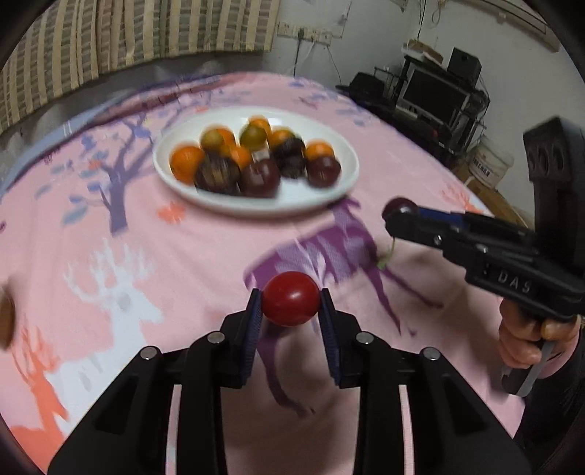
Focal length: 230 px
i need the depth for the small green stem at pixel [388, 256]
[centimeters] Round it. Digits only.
21
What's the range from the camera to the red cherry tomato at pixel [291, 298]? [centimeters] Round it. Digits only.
11
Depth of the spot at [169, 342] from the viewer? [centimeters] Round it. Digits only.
13
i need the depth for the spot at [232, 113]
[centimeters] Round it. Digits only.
32
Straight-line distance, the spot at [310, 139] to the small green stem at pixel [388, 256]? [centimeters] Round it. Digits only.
22
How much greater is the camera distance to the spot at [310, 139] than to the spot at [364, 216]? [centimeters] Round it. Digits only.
9
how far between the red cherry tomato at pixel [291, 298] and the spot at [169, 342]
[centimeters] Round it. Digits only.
10
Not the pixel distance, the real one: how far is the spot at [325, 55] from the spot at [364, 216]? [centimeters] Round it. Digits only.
127
